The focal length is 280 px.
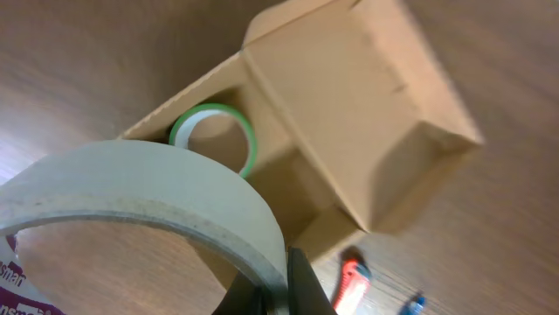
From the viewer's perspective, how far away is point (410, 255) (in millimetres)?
359

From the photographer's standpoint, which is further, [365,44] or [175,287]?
[175,287]

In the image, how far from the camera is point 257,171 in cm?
34.5

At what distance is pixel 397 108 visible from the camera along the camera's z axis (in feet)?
0.93

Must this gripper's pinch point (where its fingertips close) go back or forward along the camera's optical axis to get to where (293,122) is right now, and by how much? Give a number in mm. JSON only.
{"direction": "forward", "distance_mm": 145}

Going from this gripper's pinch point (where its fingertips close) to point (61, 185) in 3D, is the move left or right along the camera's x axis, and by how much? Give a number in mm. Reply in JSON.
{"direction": "left", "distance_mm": 48}

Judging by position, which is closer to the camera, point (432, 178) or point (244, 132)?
point (432, 178)

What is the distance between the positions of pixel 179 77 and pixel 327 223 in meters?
0.24

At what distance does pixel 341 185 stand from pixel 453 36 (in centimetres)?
24.4

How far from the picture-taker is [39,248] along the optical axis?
0.35m

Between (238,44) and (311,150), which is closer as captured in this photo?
(311,150)

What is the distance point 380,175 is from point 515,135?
0.716 ft

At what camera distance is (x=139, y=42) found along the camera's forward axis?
0.33 meters

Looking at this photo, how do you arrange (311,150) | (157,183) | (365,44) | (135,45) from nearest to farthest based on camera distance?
(157,183) < (311,150) < (365,44) < (135,45)

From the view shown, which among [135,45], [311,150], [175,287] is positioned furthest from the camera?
[175,287]

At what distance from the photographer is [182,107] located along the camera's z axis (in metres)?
0.27

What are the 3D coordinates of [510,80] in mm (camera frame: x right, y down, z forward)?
(285, -92, 342)

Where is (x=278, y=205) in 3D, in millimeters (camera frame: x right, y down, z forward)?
(1, 59, 349)

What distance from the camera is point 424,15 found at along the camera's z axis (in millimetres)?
333

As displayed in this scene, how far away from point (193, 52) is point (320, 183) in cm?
21.6

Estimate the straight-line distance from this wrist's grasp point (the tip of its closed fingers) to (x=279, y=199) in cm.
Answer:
25.4

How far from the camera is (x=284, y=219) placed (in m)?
0.35

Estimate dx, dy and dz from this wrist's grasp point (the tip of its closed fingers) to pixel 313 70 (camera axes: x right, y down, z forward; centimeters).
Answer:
(3.2, -11.1, 15.6)

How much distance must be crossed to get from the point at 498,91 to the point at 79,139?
0.51 metres

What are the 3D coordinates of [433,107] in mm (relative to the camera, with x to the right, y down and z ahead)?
(157, -50, 282)

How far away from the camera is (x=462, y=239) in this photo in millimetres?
358

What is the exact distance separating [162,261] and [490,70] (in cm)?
46.6
